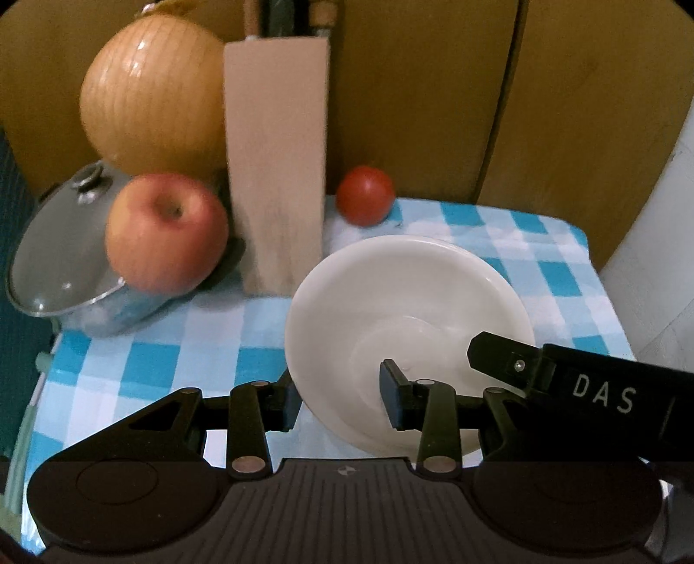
**is the tomato @ x=365, y=196 thinner than 10 cm across
[A] Yes [B] No**
[A]

**Pick the farther one: the small white bowl @ x=410, y=300 or the tomato @ x=365, y=196.
[A] the small white bowl [B] the tomato**
[B]

